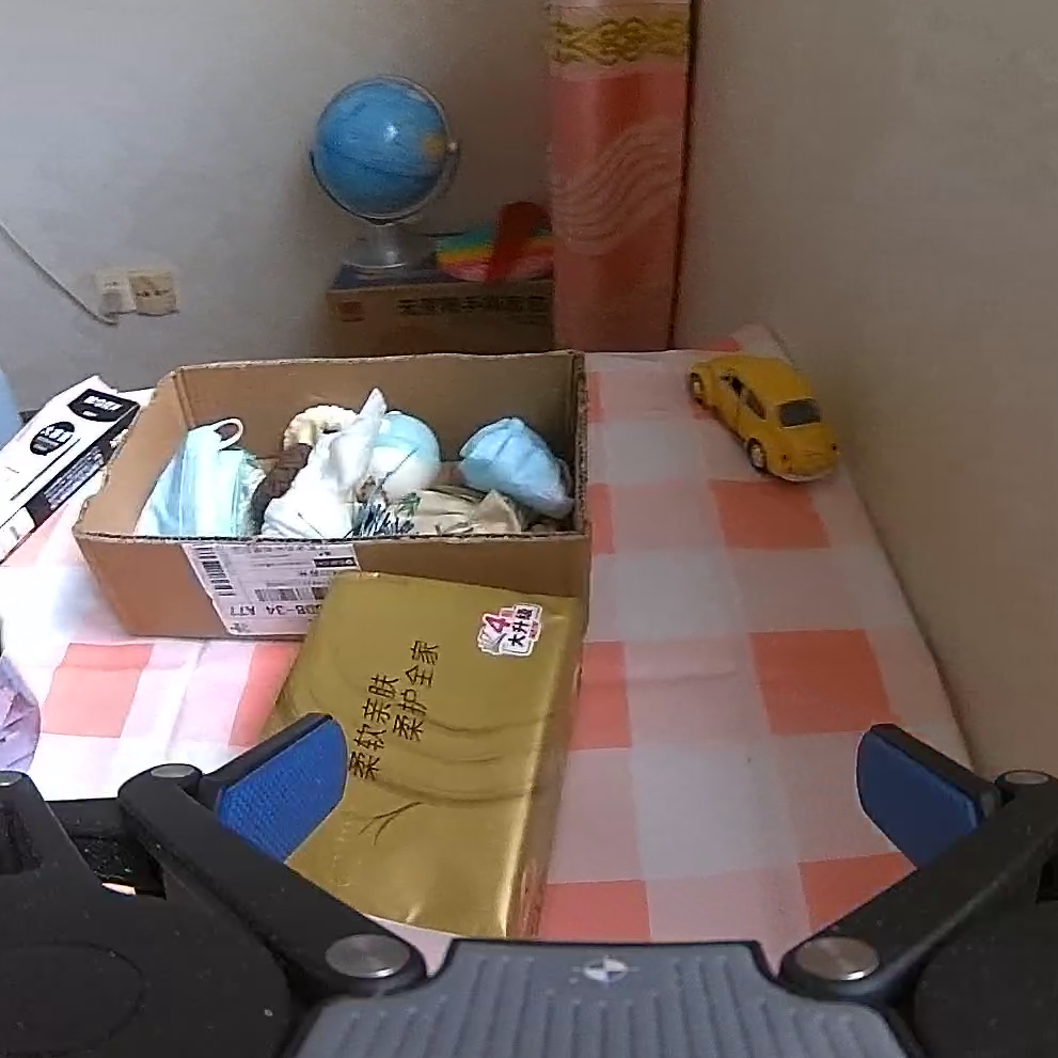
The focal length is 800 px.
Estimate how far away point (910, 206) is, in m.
0.346
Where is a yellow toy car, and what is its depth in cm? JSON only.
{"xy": [759, 395], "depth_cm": 43.5}
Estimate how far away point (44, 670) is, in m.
0.318
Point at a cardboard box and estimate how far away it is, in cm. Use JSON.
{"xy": [172, 587], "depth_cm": 30.8}
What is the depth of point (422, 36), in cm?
100.5
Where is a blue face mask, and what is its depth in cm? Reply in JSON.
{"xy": [202, 496], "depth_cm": 32.6}
